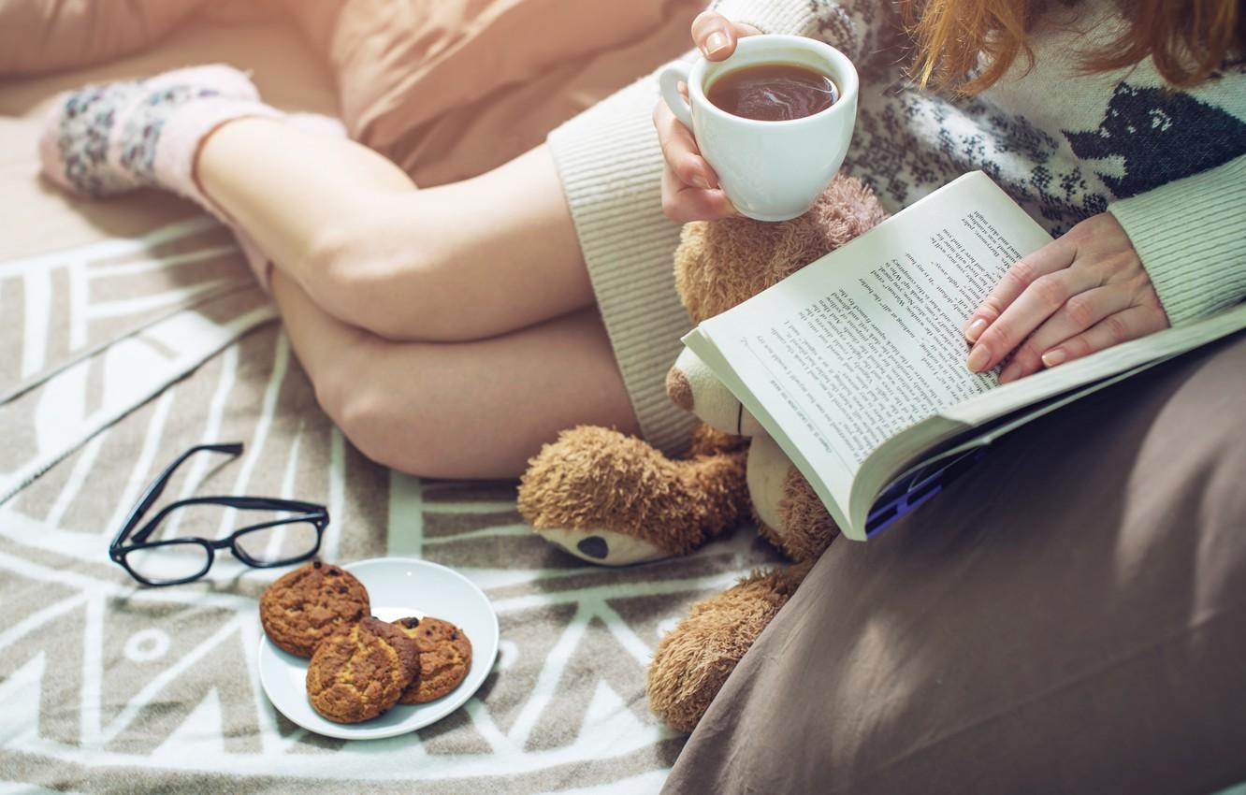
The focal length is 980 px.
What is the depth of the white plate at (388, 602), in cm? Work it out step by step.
Edge pixels: (258, 647), (499, 647)
Real span ≈ 19.8 cm
Span in pixels = 499 - 258 = 241 px
Distance from the camera = focal length × real span / span in pixels = 980 × 19.8 / 241 = 80.5 cm
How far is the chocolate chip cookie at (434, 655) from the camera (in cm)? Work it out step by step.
Edge pixels: (426, 616), (426, 703)
Real span ≈ 6.8 cm
Span in pixels = 703 - 616 = 87 px
Distance from the camera = focal length × real span / span in pixels = 980 × 6.8 / 87 = 76.6 cm
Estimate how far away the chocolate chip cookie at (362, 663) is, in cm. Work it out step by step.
Edge pixels: (307, 670), (419, 670)
Real span ≈ 8.4 cm
Span in pixels = 419 - 307 = 112 px
Distance from the camera = focal length × real span / span in pixels = 980 × 8.4 / 112 = 73.5 cm
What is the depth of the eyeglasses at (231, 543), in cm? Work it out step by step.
Edge pixels: (108, 549), (328, 510)
Real span ≈ 19.9 cm
Span in pixels = √((328 - 108)² + (549 - 510)²) = 223 px
Distance from the camera = focal length × real span / span in pixels = 980 × 19.9 / 223 = 87.5 cm
